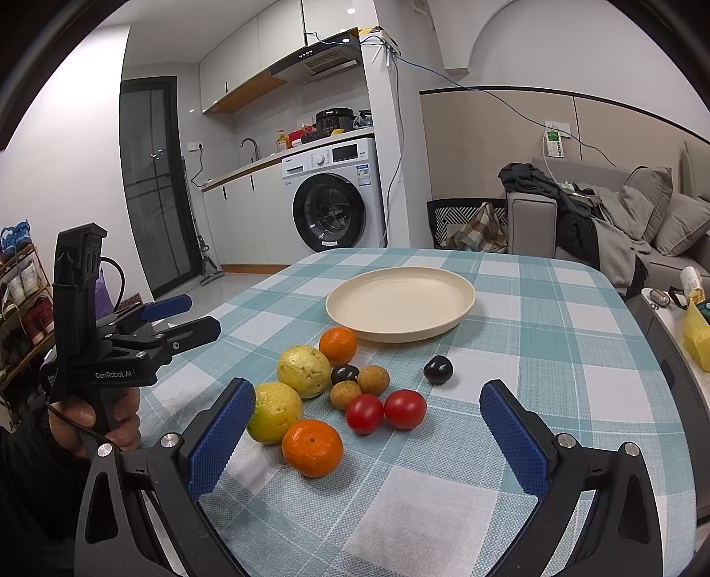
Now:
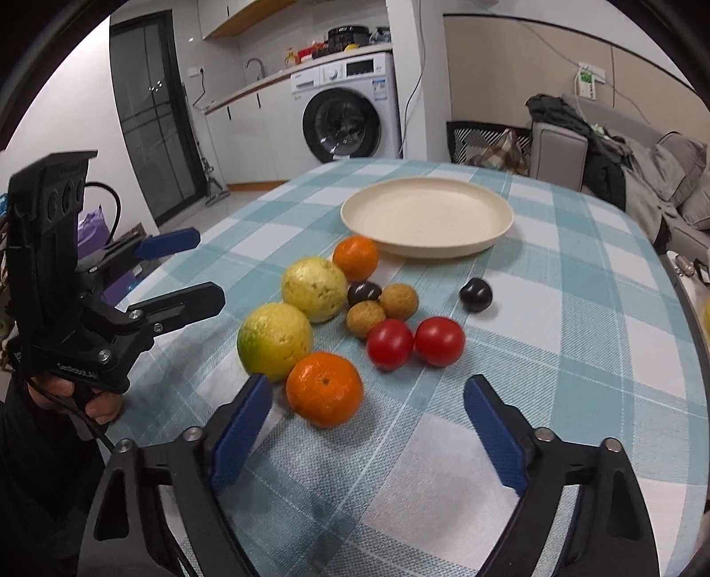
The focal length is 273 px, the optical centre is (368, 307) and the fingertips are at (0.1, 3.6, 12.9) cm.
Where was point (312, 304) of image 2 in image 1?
[302, 384]
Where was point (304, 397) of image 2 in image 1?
[295, 451]
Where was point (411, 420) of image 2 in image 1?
[383, 471]
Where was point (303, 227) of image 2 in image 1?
[294, 316]
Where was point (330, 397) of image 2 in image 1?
[315, 452]
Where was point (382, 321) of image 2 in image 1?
[358, 396]
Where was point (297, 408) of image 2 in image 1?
[290, 461]
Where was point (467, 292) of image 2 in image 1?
[430, 368]
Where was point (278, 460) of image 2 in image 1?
[275, 503]
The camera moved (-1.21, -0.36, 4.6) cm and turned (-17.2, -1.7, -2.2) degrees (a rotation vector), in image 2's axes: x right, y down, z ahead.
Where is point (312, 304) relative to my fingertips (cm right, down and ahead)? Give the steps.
In image 1: (302, 384)
Lens distortion: small
With the camera's turn undone = (302, 384) rotated by (17.2, 1.7, 2.2) degrees = (312, 298)
Parallax in y = 298 − 304 = -6 px, too small to triangulate
Depth ≈ 17.9 cm
Right of the camera = (x − centre x) × depth ÷ focal length = (312 − 368) × 17.9 ÷ 273 = -3.7 cm
Down from the camera = (y − centre y) × depth ÷ focal length = (304 − 307) × 17.9 ÷ 273 = -0.2 cm
From the fingertips = (right, down, depth) − fingertips = (-3.7, -0.2, 17.9) − (0.1, 3.6, 12.9) = (-3.8, -3.8, 5.0) cm
Would the fingertips close on that exact spot? no
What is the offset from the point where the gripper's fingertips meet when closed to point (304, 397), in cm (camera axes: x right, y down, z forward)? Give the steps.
In image 1: (295, 451)
Lens distortion: too large to triangulate
Depth ≈ 12.8 cm
Right of the camera ≈ -3.2 cm
Down from the camera ≈ 4.5 cm
From the fingertips = (right, down, depth) − fingertips = (-3.2, 4.5, 12.8) − (0.1, 3.6, 12.9) = (-3.3, 0.9, -0.1) cm
Would the fingertips close on that exact spot? maybe
